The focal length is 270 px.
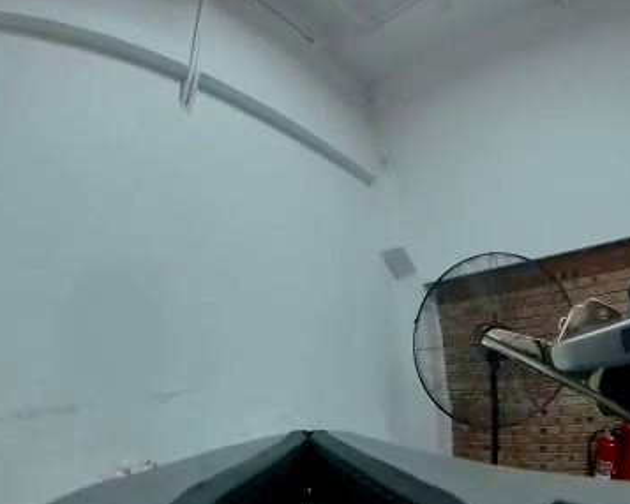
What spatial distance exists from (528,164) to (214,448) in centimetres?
197.4

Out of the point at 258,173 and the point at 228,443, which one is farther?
the point at 258,173

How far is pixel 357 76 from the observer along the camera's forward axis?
202.6 centimetres

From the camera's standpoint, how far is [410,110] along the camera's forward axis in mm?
1861

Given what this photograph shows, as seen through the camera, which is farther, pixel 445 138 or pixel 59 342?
pixel 445 138

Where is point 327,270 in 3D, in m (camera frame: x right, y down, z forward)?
(0.055, 0.081, 1.183)

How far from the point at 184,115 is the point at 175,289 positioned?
0.62 metres

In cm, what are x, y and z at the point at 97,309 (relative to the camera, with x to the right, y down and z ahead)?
(-50.5, 11.5, 50.1)

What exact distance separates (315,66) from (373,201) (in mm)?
968

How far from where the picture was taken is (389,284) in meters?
1.60

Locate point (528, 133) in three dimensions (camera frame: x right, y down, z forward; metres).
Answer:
(1.245, -0.749, 1.328)

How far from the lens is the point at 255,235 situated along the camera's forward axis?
93.5 centimetres

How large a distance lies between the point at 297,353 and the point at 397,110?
6.219ft

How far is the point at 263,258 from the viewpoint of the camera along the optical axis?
0.94m

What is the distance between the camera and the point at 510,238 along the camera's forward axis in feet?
4.31

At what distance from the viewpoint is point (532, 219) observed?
1.26 m

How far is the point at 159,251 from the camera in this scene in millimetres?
664

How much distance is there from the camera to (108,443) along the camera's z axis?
1.324ft

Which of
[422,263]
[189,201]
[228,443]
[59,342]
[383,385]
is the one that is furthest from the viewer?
[422,263]

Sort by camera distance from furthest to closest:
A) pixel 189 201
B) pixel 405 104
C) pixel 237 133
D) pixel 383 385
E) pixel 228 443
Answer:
pixel 405 104 > pixel 383 385 > pixel 237 133 > pixel 189 201 > pixel 228 443

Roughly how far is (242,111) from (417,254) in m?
1.25

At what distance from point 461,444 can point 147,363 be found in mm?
1866

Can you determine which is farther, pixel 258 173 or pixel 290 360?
pixel 258 173
